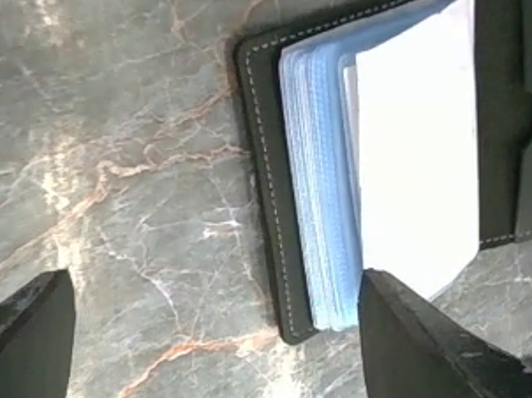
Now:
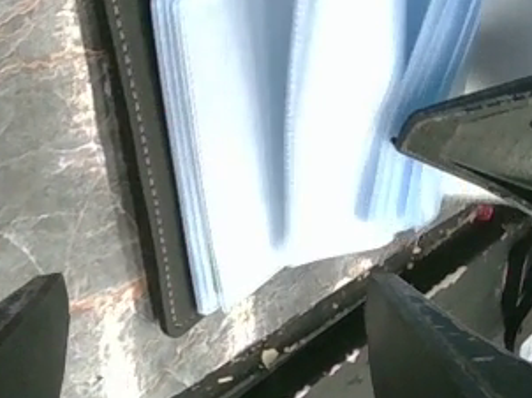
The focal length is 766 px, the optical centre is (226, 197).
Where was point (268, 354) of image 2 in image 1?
out of view
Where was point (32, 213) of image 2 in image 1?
[176, 268]
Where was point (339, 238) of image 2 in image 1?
hidden
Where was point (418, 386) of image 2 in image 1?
on the gripper
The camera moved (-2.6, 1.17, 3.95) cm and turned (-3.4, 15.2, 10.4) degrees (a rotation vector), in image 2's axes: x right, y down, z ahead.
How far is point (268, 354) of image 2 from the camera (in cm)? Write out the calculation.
Same point in image 1: out of view, so can't triangulate
Estimated depth ≈ 27.4 cm
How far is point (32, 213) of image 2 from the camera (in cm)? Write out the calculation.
Same point in image 1: (176, 268)
Lens distortion: small
With the camera's turn undone = (176, 268) rotated by (3.4, -15.2, -10.4) degrees = (-24, 252)
Disparity in x = -24 - 32 = -56 px
Pixels from centre = -24 - 226 = -250 px
Depth = (focal length × move right - pixels from centre × move ahead) / disparity = (766 × (-2.6) - (-250) × 3.95) / (-56) = (-1991.6 - (-987.5)) / (-56) = -1004.1 / (-56) = 17.9 cm
